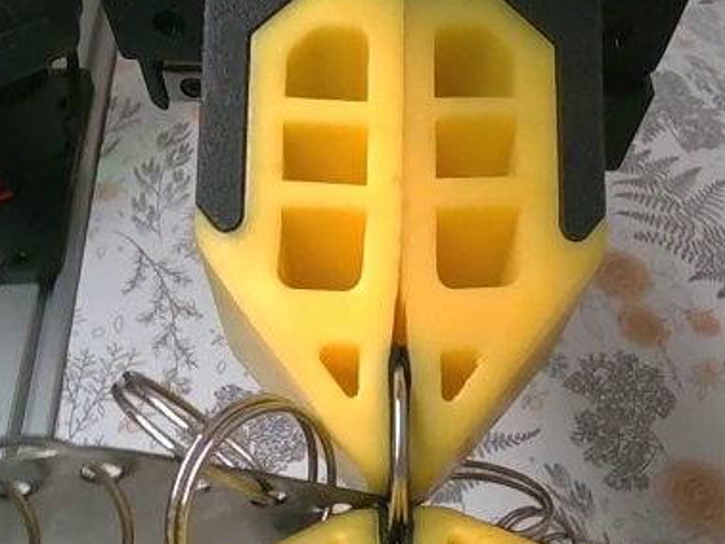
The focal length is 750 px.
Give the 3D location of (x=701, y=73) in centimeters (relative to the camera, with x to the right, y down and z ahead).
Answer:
(28.9, -16.9, 62.3)

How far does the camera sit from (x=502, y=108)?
95 millimetres

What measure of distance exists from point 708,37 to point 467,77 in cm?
66.8

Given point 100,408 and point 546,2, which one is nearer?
point 546,2

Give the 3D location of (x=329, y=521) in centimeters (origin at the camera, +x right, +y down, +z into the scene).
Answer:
(-0.4, 2.8, 8.5)

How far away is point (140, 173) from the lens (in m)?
0.489

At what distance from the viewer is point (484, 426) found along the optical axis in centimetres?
9.5

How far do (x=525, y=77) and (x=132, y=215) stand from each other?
0.402 metres

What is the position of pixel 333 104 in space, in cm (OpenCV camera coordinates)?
(-0.4, -2.1, 9.5)

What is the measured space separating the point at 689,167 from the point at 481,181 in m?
0.501

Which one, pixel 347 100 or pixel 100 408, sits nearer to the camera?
pixel 347 100

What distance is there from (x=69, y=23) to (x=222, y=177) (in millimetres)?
367

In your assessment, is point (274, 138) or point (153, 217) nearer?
point (274, 138)

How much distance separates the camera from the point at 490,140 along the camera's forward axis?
97 mm

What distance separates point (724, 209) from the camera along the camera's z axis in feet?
1.664

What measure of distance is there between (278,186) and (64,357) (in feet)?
1.110

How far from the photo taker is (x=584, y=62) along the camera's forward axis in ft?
0.316

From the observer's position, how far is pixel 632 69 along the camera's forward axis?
139mm

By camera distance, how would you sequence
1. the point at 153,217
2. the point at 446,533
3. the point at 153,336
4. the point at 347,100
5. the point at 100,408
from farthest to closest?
1. the point at 153,217
2. the point at 153,336
3. the point at 100,408
4. the point at 347,100
5. the point at 446,533

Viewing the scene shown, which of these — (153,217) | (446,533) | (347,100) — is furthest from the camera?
(153,217)

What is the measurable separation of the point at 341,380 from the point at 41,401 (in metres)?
0.327

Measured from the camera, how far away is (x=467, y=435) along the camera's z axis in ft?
0.290

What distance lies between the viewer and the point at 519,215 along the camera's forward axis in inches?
3.65
